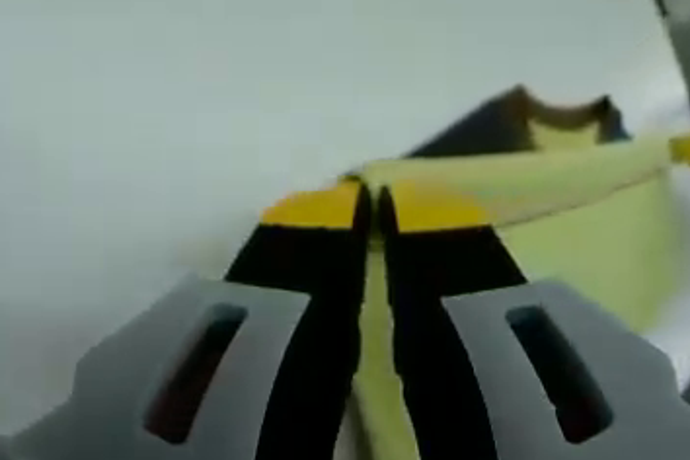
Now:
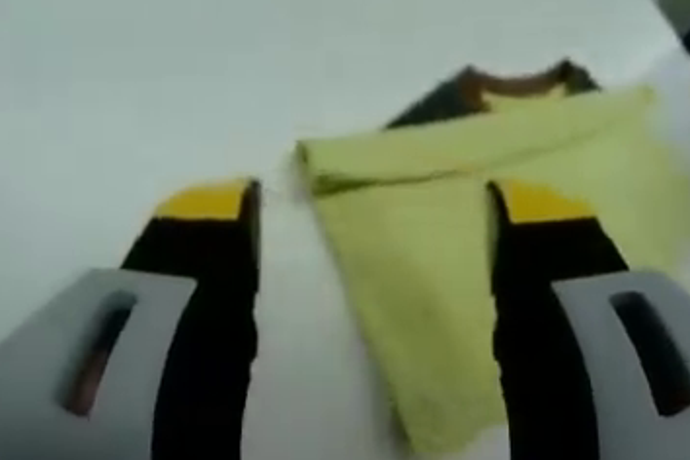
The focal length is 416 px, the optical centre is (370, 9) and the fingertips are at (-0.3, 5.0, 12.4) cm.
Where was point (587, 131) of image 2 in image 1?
[613, 183]
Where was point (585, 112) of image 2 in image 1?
[615, 161]
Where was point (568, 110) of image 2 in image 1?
[601, 155]
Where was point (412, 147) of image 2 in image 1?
[460, 175]
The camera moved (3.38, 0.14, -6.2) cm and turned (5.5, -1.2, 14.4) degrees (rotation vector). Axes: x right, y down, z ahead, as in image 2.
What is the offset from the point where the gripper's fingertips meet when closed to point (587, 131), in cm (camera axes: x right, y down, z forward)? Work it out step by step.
Match in image 1: (613, 183)
Lens distortion: too large to triangulate
Depth ~ 29.4 cm
Right of the camera ~ 17.6 cm
Down from the camera ~ 9.9 cm
From the fingertips = (right, down, depth) - fingertips = (17.6, 9.9, 29.4) - (-0.3, 5.0, 12.4) = (17.9, 4.9, 17.0) cm
Between the fingers? no
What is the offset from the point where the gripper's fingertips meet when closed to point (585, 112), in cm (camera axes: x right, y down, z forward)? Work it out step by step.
Match in image 1: (615, 161)
Lens distortion: too large to triangulate
Depth ~ 30.8 cm
Right of the camera ~ 18.1 cm
Down from the camera ~ 8.6 cm
From the fingertips = (right, down, depth) - fingertips = (18.1, 8.6, 30.8) - (-0.3, 5.0, 12.4) = (18.4, 3.6, 18.4) cm
Between the fingers? no
